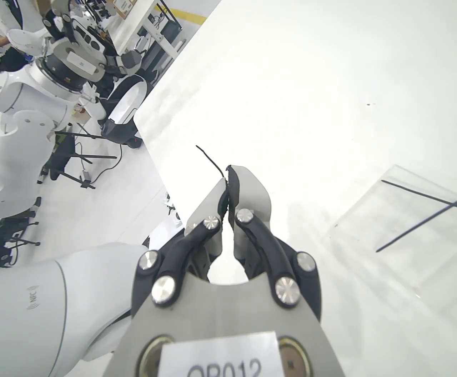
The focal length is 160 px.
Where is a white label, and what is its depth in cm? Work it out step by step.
Location: (251, 355)
Edge pixels: (161, 354), (279, 354)
Size in the image = 279 - 161 = 118 px
True size: about 3.4 cm
Depth = focal length * true size / size in the image = 160 * 3.4 / 118 = 4.6 cm
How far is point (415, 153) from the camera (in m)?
0.192
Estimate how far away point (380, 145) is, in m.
0.210
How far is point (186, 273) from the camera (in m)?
0.065
